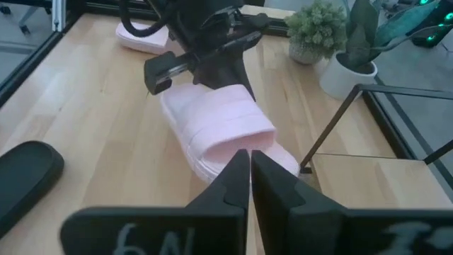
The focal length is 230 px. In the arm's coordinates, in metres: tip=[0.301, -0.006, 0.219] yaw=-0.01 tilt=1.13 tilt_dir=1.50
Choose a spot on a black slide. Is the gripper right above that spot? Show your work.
Black slide: at (32, 163)
Going straight down, the gripper lands: below the picture
Offset right in the picture ≈ -0.244 m
Offset up in the picture ≈ 0.114 m
Picture right, in the arm's axes = (cos(yaw), sin(yaw)) = (cos(-0.01), sin(-0.01)) = (1.000, -0.010)
Picture up, in the arm's axes = (-sin(yaw), cos(yaw)) = (0.010, 1.000)
Move = offset right · picture right + offset up · picture up = -0.244 · (1.000, -0.010) + 0.114 · (0.010, 1.000) = (-0.243, 0.116) m
Goal = tip + move = (0.301, -0.006) + (-0.243, 0.116) = (0.058, 0.110) m
Length of the move = √((-0.243)² + 0.116²) = 0.269 m
Lined up (within 0.02 m)? 0.269 ≥ 0.02, so no
